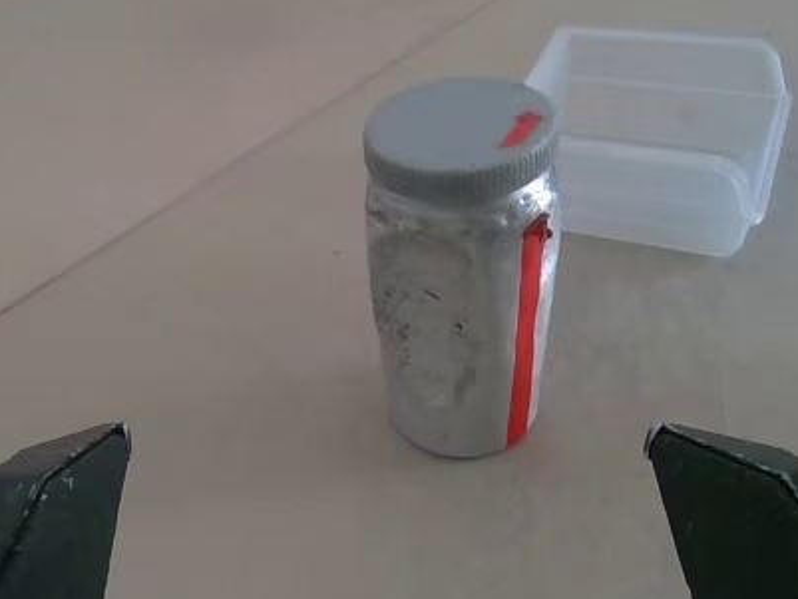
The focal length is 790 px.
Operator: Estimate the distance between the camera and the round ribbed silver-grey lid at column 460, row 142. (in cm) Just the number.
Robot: 20.2
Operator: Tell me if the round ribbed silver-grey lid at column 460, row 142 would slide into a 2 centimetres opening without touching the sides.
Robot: no
